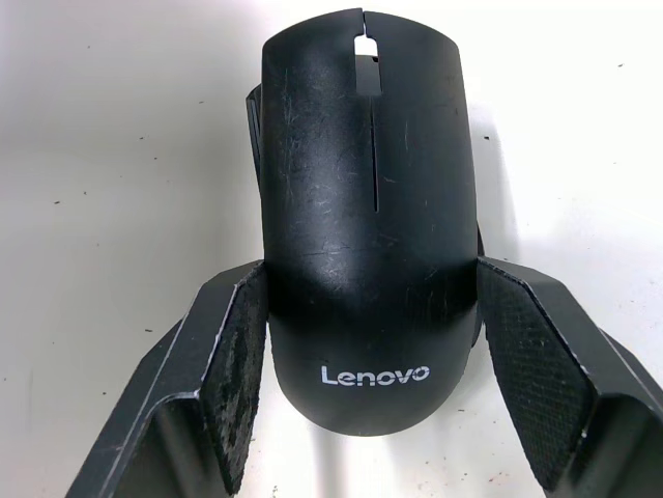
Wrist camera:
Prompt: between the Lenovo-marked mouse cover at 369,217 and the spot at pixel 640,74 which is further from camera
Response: The spot at pixel 640,74 is further.

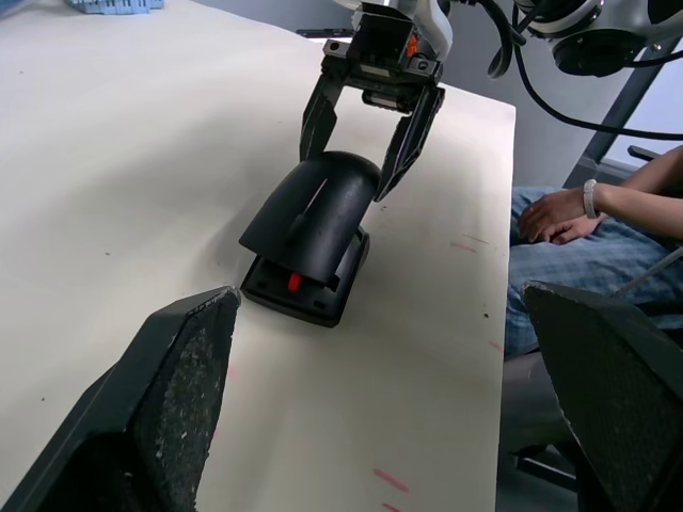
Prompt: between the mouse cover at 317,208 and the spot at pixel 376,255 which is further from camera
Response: The spot at pixel 376,255 is further.

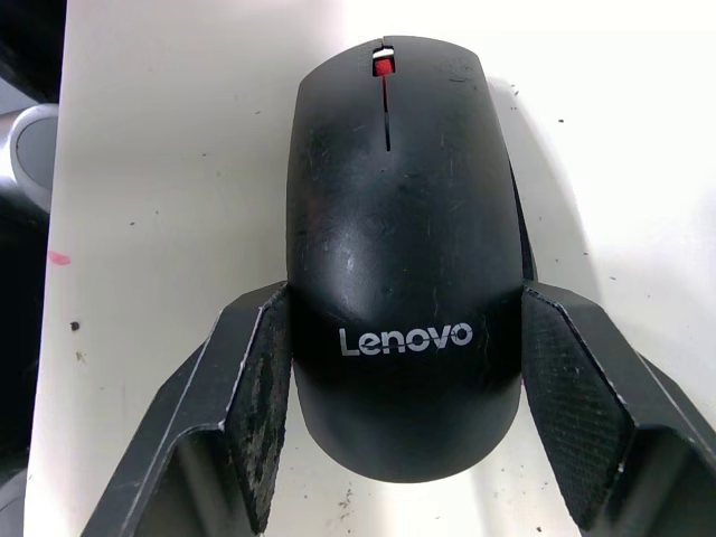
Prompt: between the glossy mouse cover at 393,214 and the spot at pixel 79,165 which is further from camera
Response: The spot at pixel 79,165 is further.

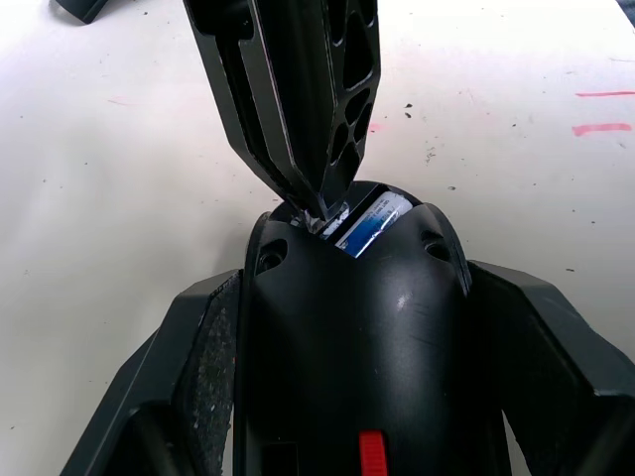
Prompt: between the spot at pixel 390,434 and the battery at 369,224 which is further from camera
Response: The battery at 369,224 is further.

